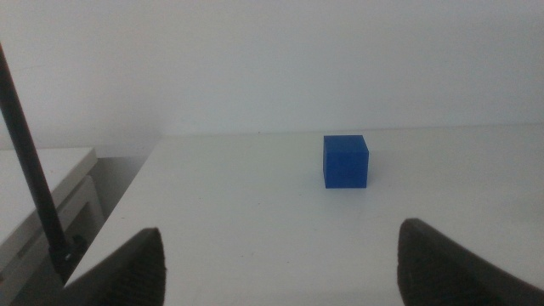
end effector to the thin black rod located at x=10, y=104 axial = 0.294 metres
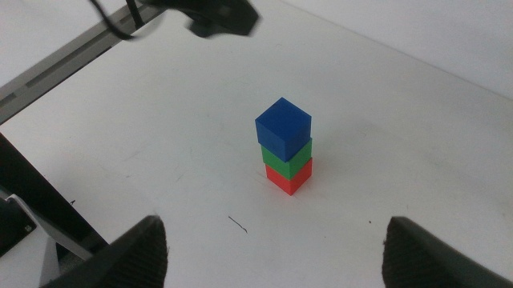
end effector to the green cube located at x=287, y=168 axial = 0.342 metres
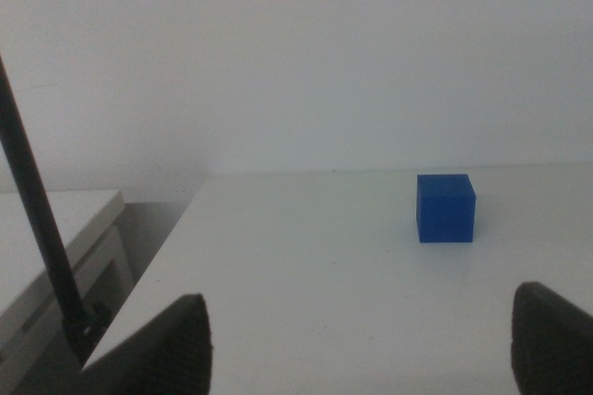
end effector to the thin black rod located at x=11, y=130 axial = 0.294 metres
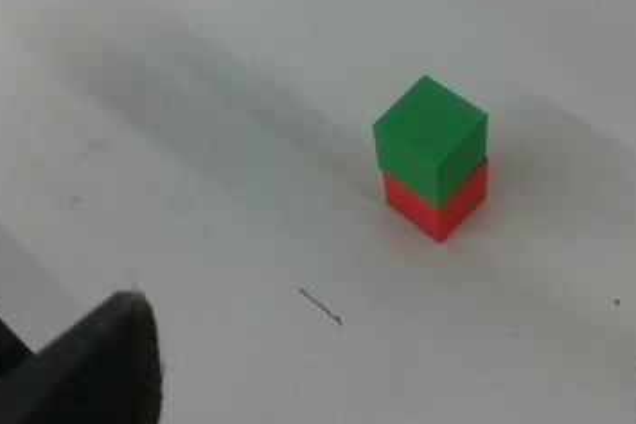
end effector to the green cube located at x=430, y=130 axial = 0.347 metres
